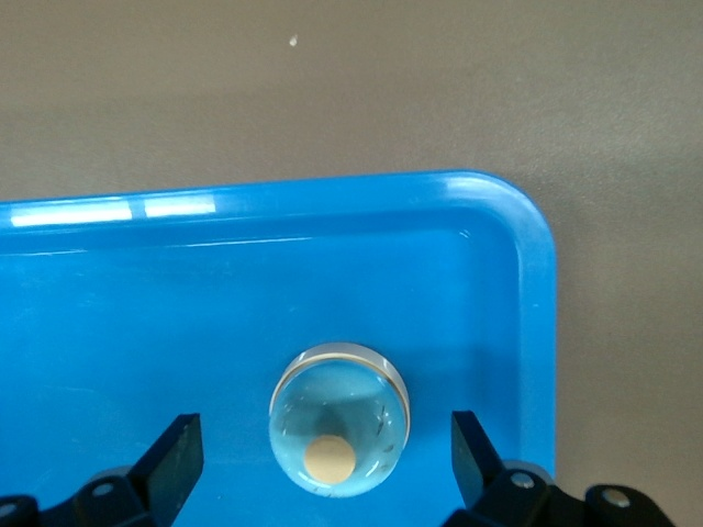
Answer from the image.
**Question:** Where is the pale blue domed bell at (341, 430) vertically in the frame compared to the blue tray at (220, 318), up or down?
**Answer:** down

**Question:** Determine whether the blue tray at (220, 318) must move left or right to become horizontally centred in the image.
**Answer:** right

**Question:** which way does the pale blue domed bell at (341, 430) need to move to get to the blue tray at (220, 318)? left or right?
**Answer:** left

